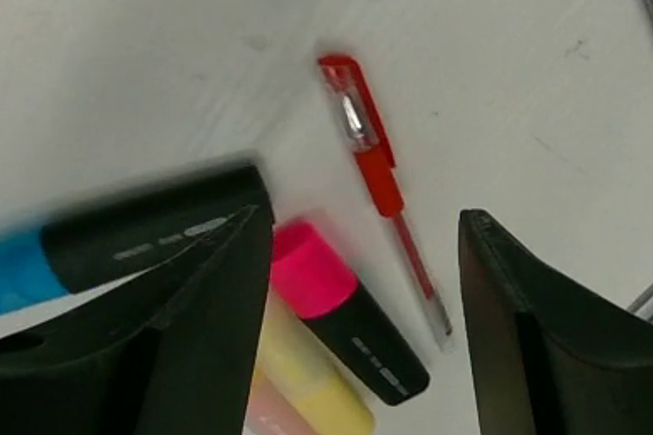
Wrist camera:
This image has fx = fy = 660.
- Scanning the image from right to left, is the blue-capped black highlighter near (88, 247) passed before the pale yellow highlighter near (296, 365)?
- No.
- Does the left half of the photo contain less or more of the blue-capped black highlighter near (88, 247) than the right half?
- More.
